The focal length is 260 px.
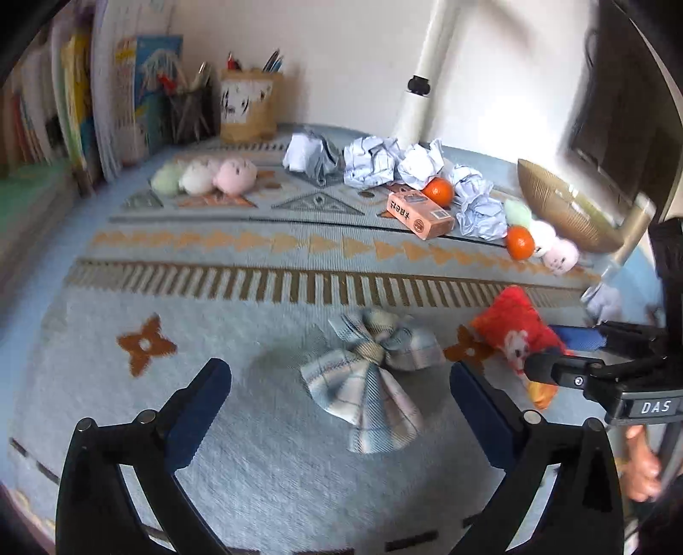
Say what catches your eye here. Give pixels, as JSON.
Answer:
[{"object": "woven bowl", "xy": [559, 209]}, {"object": "dark screen", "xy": [605, 106]}, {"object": "books", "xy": [60, 99]}]

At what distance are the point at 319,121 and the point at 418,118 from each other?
0.179 m

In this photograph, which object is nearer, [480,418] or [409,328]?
[480,418]

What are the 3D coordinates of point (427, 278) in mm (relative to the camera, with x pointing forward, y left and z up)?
(196, -70, 6)

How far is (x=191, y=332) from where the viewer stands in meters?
0.133

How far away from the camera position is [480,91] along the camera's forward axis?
0.352m

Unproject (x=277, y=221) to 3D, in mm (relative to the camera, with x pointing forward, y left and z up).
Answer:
(216, 53, 54)

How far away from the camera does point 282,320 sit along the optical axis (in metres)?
0.150

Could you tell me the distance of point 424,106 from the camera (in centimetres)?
32.5

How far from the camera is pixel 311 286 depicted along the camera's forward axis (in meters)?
0.172

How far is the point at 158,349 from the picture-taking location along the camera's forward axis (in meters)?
0.120

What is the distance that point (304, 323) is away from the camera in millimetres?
151

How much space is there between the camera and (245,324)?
144mm

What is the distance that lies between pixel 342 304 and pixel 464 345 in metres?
0.087

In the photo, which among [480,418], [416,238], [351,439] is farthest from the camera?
[416,238]

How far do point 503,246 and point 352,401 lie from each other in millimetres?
256

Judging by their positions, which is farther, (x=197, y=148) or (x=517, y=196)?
(x=517, y=196)

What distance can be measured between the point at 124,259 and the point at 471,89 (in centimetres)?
59.0
